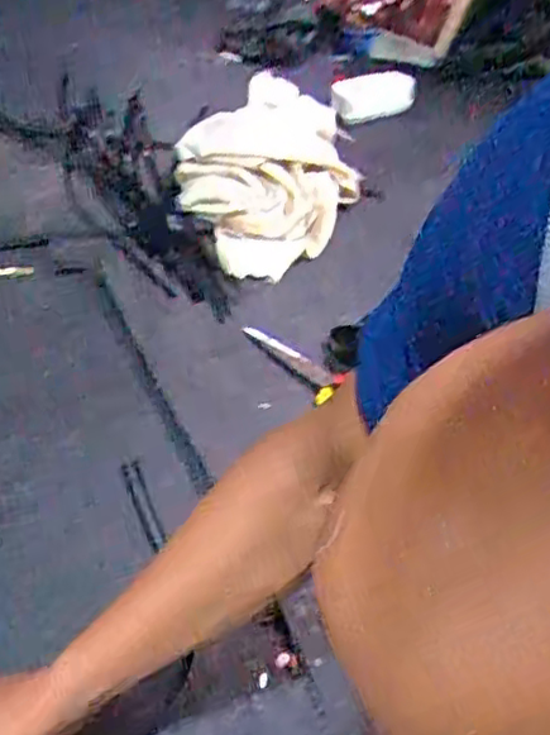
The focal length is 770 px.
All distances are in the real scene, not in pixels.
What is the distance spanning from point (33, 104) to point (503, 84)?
2.406ft

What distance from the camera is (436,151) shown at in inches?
49.22

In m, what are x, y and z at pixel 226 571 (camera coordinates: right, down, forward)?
(-0.030, 0.125, 0.462)

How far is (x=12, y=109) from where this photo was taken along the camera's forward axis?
0.991 m

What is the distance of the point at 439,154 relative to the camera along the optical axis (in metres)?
1.231

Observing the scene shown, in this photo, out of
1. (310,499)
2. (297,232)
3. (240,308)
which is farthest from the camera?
(297,232)

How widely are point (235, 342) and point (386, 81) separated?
1.947 feet

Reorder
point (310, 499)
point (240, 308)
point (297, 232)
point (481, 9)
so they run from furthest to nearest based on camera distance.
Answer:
1. point (481, 9)
2. point (297, 232)
3. point (240, 308)
4. point (310, 499)

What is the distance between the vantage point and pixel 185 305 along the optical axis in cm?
91.1

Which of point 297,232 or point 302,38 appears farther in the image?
point 302,38

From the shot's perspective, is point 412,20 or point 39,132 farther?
point 412,20

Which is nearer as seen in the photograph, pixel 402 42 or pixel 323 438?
pixel 323 438

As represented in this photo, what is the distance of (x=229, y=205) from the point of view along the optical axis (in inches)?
39.92

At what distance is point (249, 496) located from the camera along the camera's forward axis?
0.459m

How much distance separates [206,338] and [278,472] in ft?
1.484

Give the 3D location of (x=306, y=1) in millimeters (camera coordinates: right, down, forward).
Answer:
(51, -617, 1334)

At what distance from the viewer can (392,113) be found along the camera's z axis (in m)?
1.227

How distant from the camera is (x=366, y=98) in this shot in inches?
48.02

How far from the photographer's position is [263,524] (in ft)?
1.505

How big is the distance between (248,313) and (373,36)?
0.684 m

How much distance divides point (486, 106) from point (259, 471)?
997mm

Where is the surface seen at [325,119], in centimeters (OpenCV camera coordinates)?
(7.1, -35.4, 112.3)

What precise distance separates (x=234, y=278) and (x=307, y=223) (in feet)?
0.476
